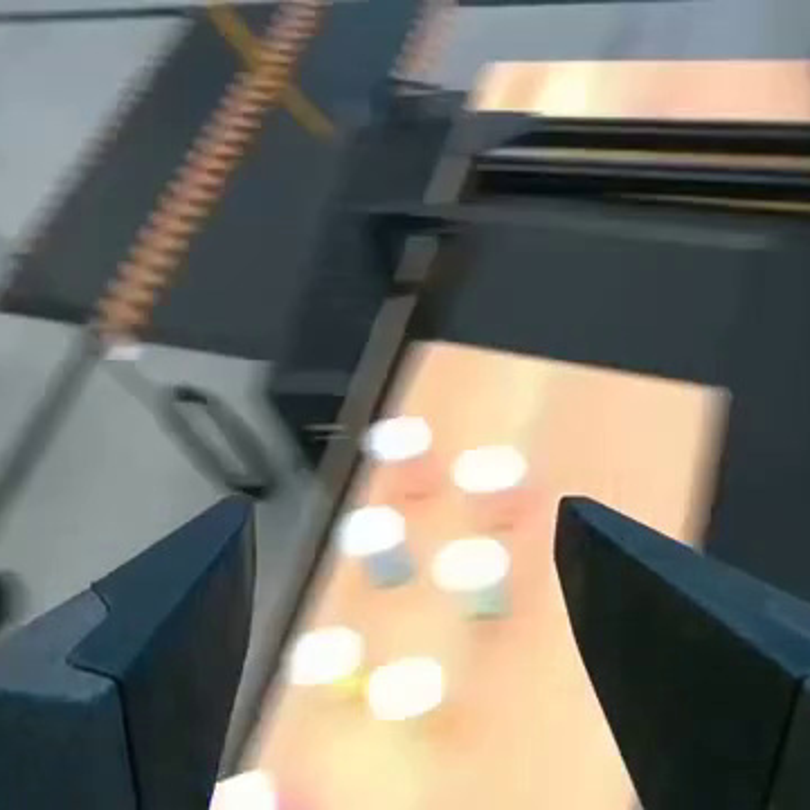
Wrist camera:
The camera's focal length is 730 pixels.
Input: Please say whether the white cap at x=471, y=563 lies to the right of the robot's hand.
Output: Yes
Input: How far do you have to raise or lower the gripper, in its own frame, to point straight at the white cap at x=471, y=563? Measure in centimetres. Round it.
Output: 15 centimetres down.
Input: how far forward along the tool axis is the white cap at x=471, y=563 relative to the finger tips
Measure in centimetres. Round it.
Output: 23 centimetres forward.
